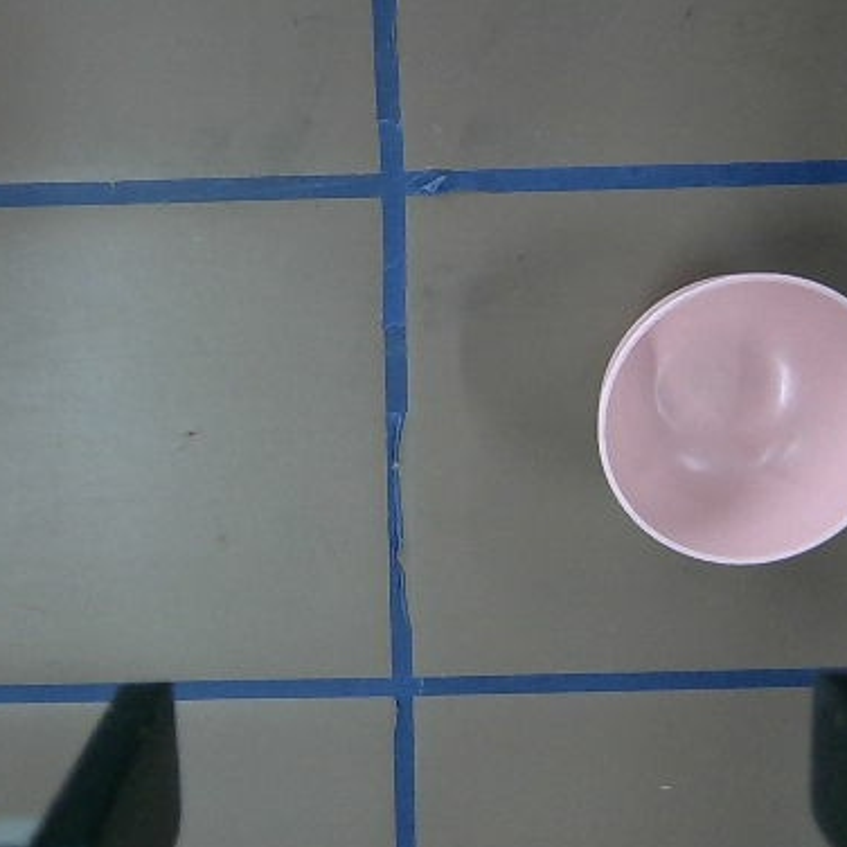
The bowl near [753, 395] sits 328 millimeters from the gripper's fingertips.
